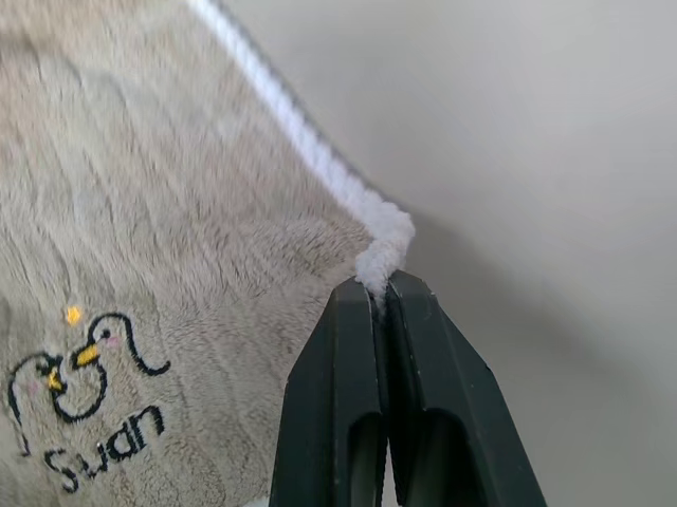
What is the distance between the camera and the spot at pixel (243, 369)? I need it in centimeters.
About 10cm.

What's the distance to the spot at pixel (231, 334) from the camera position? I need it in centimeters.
About 11cm.

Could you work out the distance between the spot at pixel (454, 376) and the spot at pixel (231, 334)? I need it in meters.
About 0.06m.

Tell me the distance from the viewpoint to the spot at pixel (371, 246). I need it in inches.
About 4in.

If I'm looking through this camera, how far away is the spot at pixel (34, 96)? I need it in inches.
About 6in.

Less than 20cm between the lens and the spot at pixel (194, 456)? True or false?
True.

